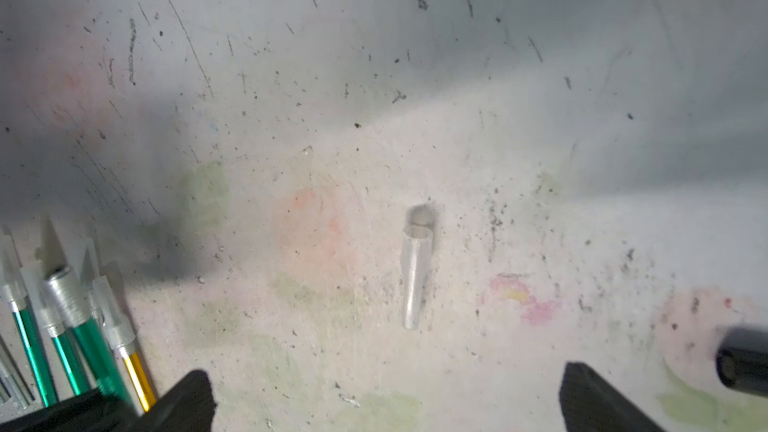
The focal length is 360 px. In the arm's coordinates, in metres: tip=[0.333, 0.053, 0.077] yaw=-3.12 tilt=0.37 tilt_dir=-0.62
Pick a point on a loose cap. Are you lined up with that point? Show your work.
Loose cap: at (415, 271)
Spot straight below the gripper: (426, 264)
Offset right in the picture ≈ -0.004 m
Offset up in the picture ≈ -0.004 m
Picture right, in the arm's axes = (cos(yaw), sin(yaw)) = (cos(-3.12), sin(-3.12)) = (-1.000, -0.022)
Picture up, in the arm's axes = (-sin(yaw), cos(yaw)) = (0.022, -1.000)
Move = offset right × picture right + offset up × picture up = -0.004 × (-1.000, -0.022) + (-0.004) × (0.022, -1.000) = (0.004, 0.004) m
Goal = tip + move = (0.333, 0.053) + (0.004, 0.004) = (0.337, 0.057) m
Length of the move = √(0.004² + 0.004²) = 0.006 m
Lined up (within 0.02 m)? 0.006 < 0.02, so yes
